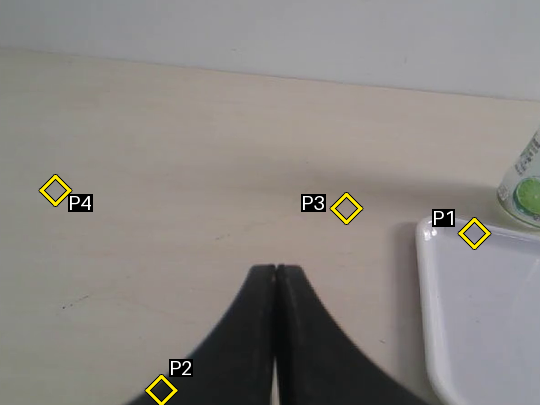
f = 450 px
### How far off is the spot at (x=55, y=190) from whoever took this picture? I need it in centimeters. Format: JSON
{"answer_cm": 40.5}

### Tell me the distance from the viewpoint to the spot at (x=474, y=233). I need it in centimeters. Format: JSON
{"answer_cm": 40.2}

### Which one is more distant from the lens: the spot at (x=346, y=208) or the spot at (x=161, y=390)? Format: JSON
{"answer": "spot at (x=346, y=208)"}

